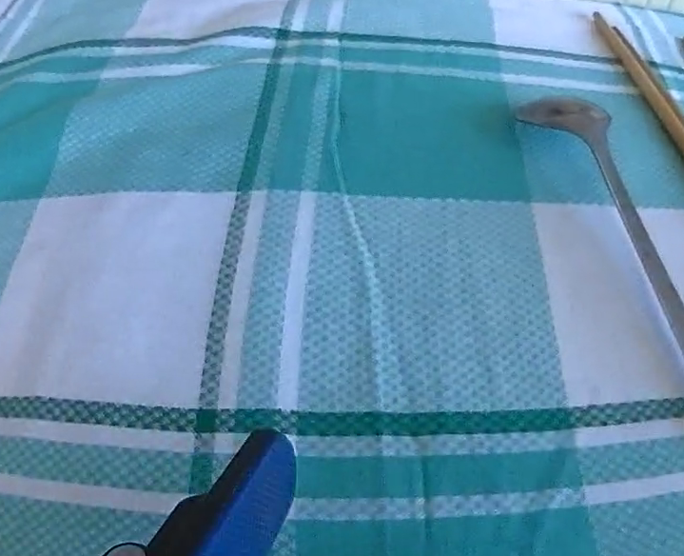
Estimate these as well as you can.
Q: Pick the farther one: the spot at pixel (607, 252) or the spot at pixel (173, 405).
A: The spot at pixel (607, 252), it's more distant.
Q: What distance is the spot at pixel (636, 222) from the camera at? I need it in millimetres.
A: 183 mm, roughly.
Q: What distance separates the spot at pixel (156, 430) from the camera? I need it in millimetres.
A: The camera is 146 mm from the spot at pixel (156, 430).
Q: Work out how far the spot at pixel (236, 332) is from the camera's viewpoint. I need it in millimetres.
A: The depth is 162 mm.
